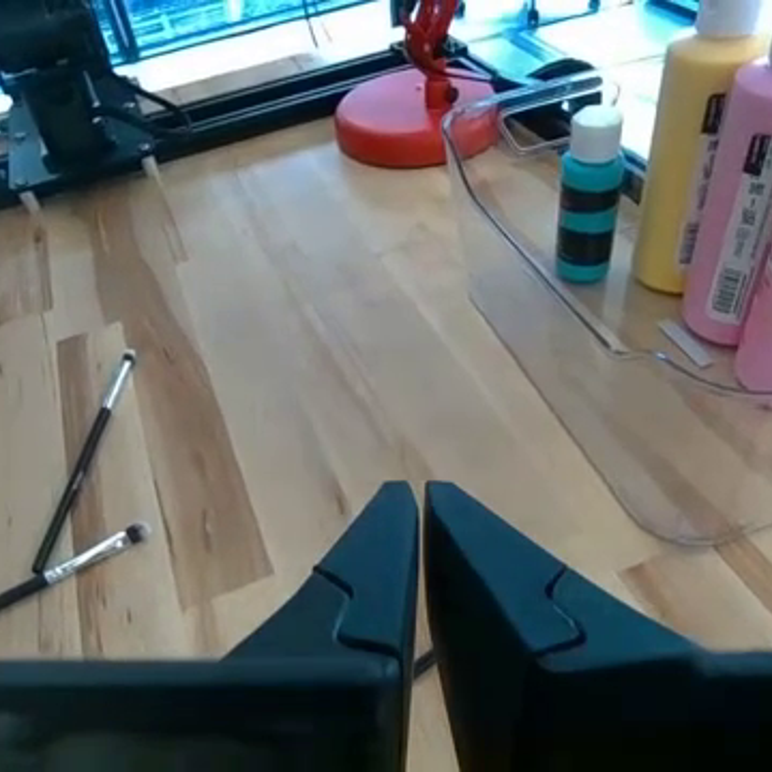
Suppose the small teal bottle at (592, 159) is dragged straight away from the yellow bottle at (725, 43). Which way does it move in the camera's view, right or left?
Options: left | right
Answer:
left
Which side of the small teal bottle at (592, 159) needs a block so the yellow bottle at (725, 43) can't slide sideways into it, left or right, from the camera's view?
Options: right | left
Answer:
right
